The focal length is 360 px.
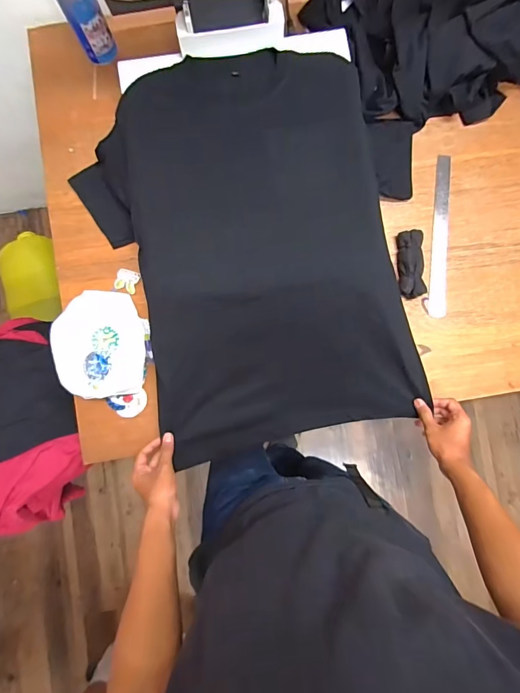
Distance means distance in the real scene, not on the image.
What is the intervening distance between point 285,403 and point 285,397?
11 mm

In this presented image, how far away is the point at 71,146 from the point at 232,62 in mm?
359

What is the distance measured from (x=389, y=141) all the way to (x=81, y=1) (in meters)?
0.61

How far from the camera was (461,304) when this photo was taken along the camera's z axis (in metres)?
0.72

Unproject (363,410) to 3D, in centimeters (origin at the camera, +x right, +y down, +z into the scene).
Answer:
(20.5, 12.7, 72.4)

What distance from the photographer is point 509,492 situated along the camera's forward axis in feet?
4.81

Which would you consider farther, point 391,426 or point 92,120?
point 391,426

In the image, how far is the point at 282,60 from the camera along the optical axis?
631 mm

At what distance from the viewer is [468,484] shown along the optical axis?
0.54 metres

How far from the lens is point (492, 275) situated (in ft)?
2.38

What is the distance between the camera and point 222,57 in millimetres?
621

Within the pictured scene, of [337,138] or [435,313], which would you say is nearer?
[337,138]

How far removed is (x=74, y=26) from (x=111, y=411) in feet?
2.35

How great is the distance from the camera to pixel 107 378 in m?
0.69

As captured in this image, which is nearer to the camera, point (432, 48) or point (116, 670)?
point (116, 670)

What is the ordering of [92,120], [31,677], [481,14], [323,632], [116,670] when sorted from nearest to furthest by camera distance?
[323,632] < [116,670] < [481,14] < [92,120] < [31,677]

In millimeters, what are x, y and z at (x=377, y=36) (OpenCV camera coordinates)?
(233, -614, 722)

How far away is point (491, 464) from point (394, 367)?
1.14m

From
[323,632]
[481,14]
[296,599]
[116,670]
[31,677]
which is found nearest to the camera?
[323,632]

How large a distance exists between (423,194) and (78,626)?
1.85m

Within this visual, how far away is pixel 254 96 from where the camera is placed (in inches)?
24.61

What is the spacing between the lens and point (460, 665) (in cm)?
24.9

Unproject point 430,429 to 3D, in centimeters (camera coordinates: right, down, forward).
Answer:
(29.6, 14.5, 63.2)
